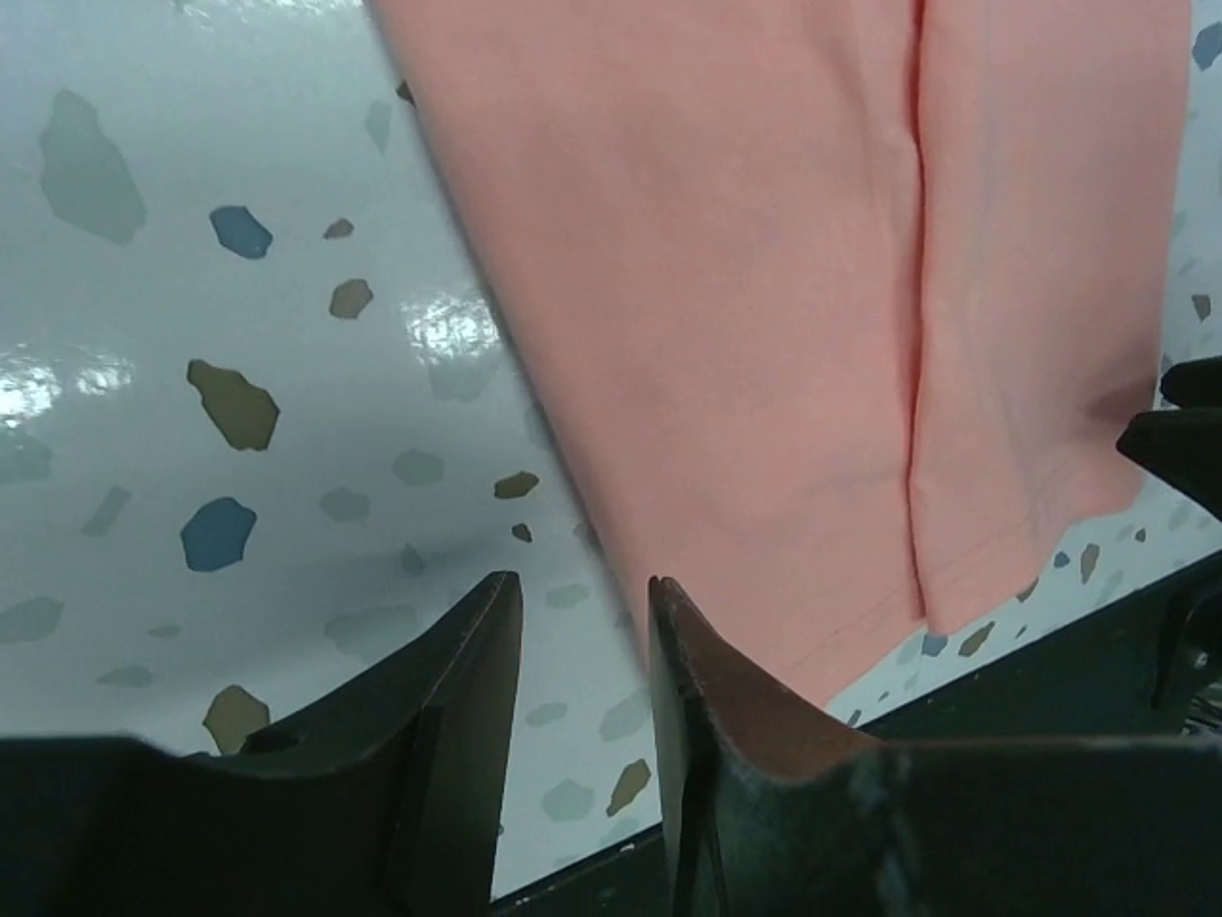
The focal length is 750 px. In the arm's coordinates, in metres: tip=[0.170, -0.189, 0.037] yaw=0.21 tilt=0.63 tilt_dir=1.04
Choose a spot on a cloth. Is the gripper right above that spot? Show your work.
Cloth: pixel (804, 247)
Where the gripper would land: (529, 525)
Offset right in the picture ≈ 0.072 m
Offset up in the picture ≈ 0.060 m
Picture right, in the arm's axes = (cos(yaw), sin(yaw)) = (cos(0.21), sin(0.21)) = (0.978, 0.208)
Picture up, in the arm's axes = (-sin(yaw), cos(yaw)) = (-0.208, 0.978)
Move = offset right × picture right + offset up × picture up = 0.072 × (0.978, 0.208) + 0.060 × (-0.208, 0.978) = (0.058, 0.074) m
Goal = tip + move = (0.170, -0.189) + (0.058, 0.074) = (0.228, -0.115) m
Length of the move = √(0.058² + 0.074²) = 0.094 m
Lined up (within 0.02 m)? 0.094 ≥ 0.02, so no
